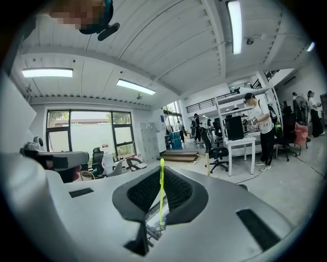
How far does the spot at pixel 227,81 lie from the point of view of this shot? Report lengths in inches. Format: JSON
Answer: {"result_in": 81.3}
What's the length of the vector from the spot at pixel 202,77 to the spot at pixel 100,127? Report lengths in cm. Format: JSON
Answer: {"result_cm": 424.3}
